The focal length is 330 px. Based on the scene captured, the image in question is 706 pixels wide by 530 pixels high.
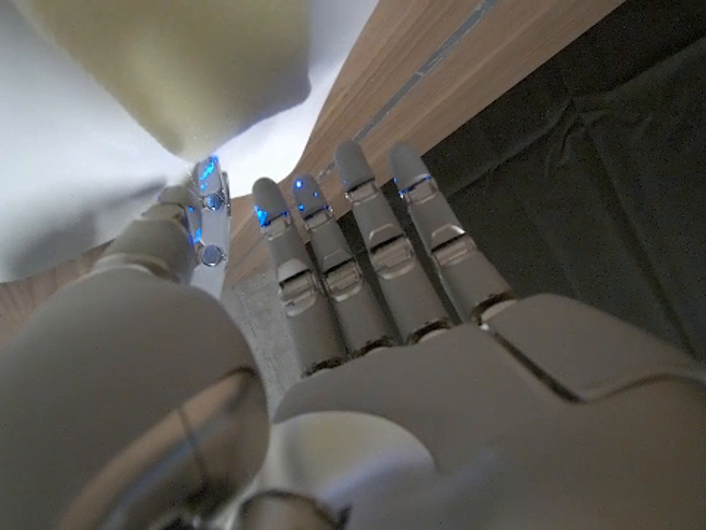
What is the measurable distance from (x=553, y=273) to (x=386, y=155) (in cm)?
30.0

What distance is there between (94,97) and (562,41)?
0.470 metres

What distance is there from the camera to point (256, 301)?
0.962 m

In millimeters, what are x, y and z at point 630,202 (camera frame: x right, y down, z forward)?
(337, -69, 425)

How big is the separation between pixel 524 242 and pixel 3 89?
571 millimetres

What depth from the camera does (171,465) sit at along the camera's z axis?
0.134 feet

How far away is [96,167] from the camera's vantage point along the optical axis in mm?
167

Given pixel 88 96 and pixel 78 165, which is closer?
pixel 88 96

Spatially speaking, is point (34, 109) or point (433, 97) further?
point (433, 97)

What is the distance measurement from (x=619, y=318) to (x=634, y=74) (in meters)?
0.279

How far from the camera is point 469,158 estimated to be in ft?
1.788

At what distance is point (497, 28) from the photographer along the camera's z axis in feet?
0.906

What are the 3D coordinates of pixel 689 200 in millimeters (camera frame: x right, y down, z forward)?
(371, -64, 390)

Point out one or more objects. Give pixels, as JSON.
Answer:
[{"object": "sponge", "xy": [163, 59]}]

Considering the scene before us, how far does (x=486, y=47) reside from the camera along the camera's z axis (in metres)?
0.302

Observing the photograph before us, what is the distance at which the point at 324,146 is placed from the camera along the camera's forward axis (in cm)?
32.0

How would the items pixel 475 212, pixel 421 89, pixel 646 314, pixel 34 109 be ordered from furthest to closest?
1. pixel 475 212
2. pixel 646 314
3. pixel 421 89
4. pixel 34 109

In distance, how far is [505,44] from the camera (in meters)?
0.316
